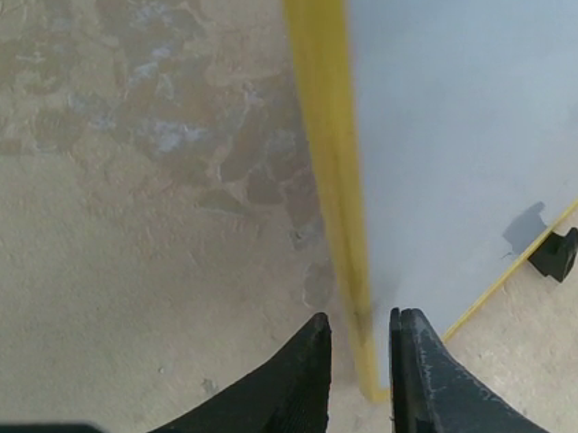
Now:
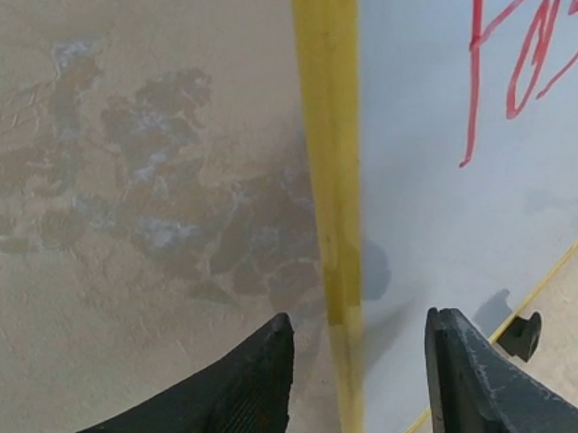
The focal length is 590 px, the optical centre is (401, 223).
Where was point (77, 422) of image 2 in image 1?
[83, 335]
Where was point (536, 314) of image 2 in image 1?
[573, 230]
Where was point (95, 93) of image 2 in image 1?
out of view
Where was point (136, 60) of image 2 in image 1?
out of view
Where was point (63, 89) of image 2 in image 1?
out of view
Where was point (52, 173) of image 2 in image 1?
[45, 68]
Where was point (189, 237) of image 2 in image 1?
[197, 141]
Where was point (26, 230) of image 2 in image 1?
[19, 131]
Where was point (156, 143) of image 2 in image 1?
[158, 36]
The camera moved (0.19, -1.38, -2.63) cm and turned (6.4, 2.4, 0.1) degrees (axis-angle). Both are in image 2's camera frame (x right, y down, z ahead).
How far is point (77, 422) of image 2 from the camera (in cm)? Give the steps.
Match in image 1: (83, 335)
Lens distortion: small
With the camera's turn undone = (83, 335) rotated by (-6.4, -2.4, -0.1) degrees = (41, 409)
Parallax in x = 41 - 77 = -36 px
Pixels from centre = 41 - 401 = -360 px
Depth = (focal length · move right - pixels from centre · move ahead) / parallax = (590 · 0.19 - (-360) · (-2.63)) / (-36) = (112.1 - 946.8) / (-36) = -834.7 / (-36) = 23.2 cm
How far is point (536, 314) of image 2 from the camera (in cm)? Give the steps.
Match in image 1: (573, 230)
Lens distortion: small
With the camera's turn undone = (573, 230) rotated by (-6.4, -2.4, -0.1) degrees = (548, 296)
Parallax in y = 296 - 314 = -18 px
Pixels from centre = 296 - 223 = 73 px
Depth = (focal length · move down - pixels from centre · move ahead) / parallax = (590 · (-1.38) - 73 · (-2.63)) / (-18) = (-814.2 - (-191.99)) / (-18) = -622.21 / (-18) = 34.6 cm
